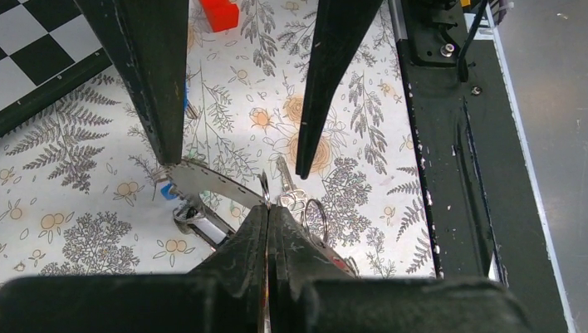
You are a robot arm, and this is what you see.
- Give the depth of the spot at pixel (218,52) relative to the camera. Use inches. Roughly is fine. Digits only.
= 13
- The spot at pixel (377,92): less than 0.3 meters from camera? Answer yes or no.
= No.
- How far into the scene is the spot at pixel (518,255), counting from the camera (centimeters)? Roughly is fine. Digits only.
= 35
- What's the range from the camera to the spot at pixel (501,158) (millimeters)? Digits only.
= 376
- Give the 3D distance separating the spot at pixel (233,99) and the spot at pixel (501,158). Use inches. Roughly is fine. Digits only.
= 11
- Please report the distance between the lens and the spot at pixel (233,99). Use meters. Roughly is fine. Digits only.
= 0.33
